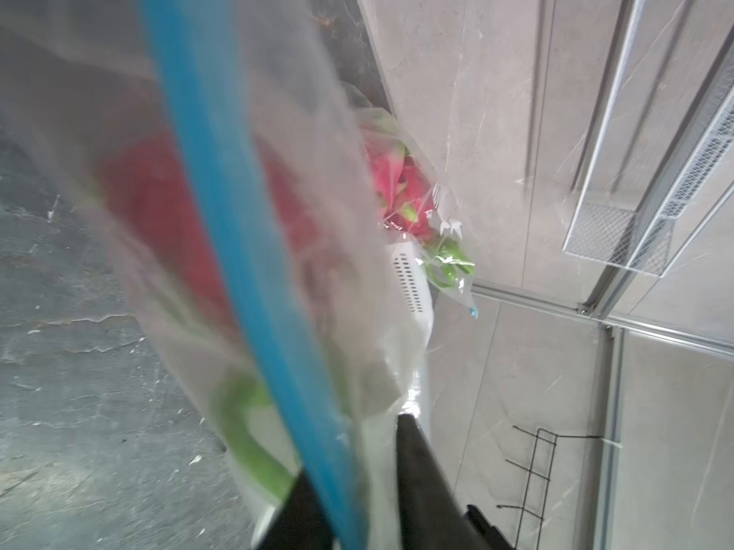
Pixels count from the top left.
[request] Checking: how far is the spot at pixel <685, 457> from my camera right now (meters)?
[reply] Depth: 0.673 meters.
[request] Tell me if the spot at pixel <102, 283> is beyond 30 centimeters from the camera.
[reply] no
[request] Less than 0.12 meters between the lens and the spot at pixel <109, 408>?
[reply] no
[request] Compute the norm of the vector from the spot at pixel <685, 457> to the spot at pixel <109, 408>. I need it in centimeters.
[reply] Somewhere around 101.8 centimeters.
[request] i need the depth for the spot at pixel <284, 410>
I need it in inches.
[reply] Depth: 3.5 inches.
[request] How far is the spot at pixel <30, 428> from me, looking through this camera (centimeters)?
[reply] Its depth is about 20.3 centimeters.
